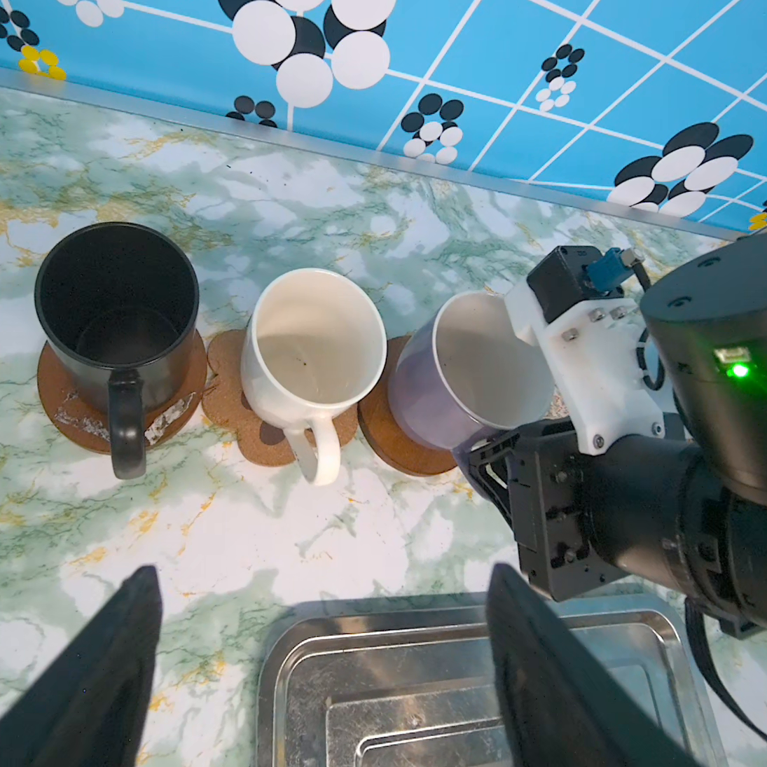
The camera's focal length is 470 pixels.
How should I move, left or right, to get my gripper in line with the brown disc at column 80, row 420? Left for the brown disc at column 80, row 420.
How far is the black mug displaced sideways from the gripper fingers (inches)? 5.1 in left, approximately.
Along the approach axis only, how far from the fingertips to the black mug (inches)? 8.8 in in the pointing direction.
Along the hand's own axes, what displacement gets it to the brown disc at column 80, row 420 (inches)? The gripper should go 6.1 in left, 4.1 in down and 7.3 in forward.
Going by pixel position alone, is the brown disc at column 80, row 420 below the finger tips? No.
